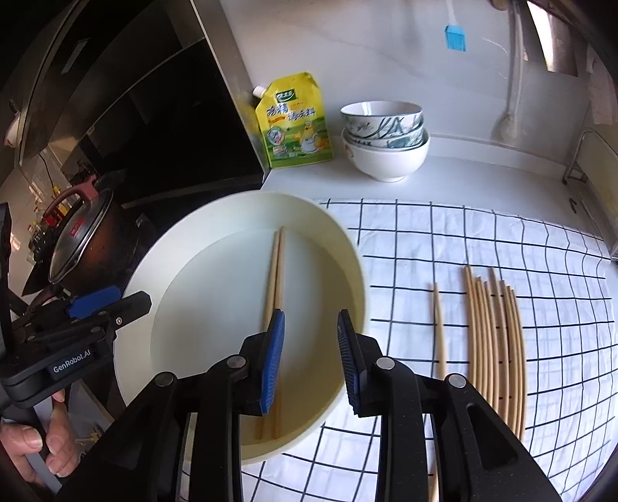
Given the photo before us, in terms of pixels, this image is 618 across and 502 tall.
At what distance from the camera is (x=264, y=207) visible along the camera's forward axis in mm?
281

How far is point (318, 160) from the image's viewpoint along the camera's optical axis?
1.366 feet

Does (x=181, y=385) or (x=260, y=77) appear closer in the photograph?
(x=181, y=385)

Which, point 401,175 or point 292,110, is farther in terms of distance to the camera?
point 292,110

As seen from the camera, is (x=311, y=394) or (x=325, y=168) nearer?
(x=311, y=394)

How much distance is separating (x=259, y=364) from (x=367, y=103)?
0.380 m

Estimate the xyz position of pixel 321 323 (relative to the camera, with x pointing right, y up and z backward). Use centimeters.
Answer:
(1.1, -5.7, -22.2)

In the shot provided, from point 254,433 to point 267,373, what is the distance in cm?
15.5

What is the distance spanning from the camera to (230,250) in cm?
30.2

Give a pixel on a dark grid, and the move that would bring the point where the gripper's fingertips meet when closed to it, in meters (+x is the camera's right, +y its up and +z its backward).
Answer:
(443, 239), offset (0.166, 0.066, -0.133)

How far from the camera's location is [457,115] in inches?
11.72

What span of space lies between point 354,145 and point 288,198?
0.134 metres

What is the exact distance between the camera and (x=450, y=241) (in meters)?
0.260

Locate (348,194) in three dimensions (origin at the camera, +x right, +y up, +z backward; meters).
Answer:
(0.059, 0.107, -0.355)

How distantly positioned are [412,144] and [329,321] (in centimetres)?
25.0

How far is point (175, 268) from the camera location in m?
0.299

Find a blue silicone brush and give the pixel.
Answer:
(456,37)

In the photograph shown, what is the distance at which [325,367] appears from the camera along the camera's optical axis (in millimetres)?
197

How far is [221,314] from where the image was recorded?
251mm
